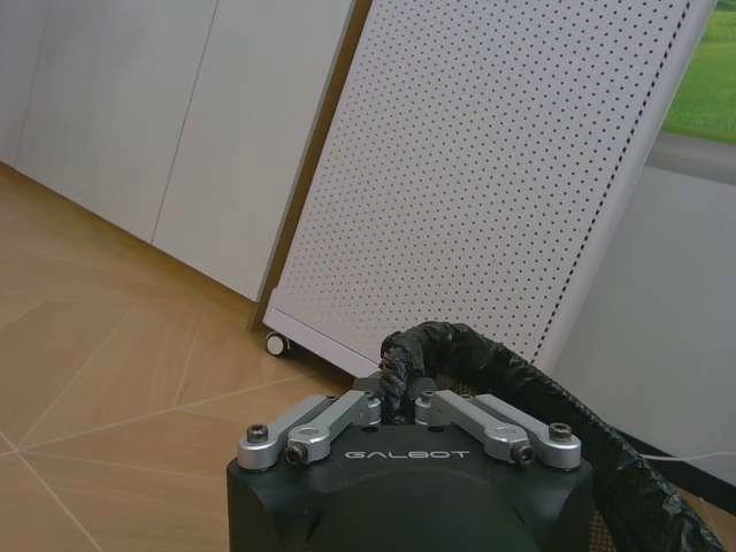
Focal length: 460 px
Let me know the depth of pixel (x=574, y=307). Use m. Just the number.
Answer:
0.718
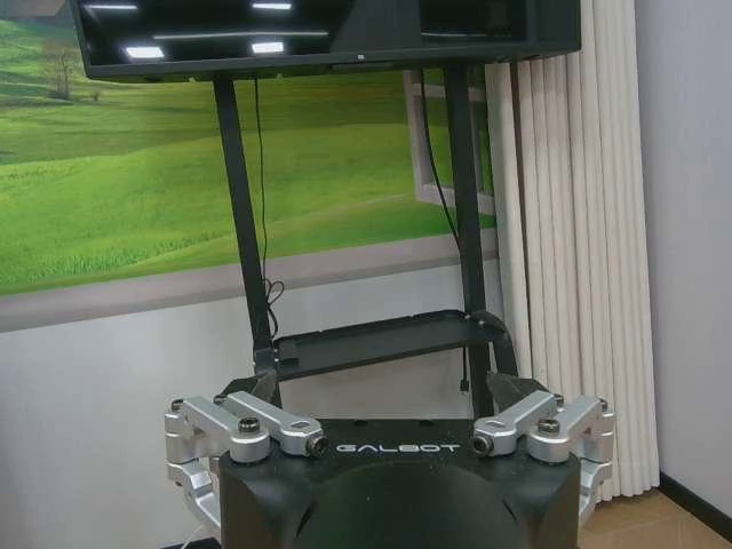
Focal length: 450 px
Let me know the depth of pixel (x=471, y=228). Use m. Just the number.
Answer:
1.049
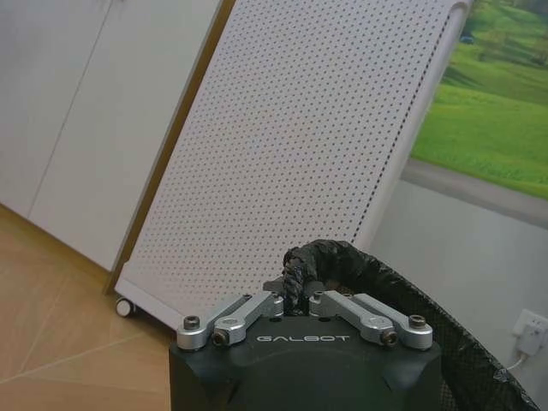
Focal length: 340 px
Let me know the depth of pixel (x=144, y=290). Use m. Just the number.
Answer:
0.874
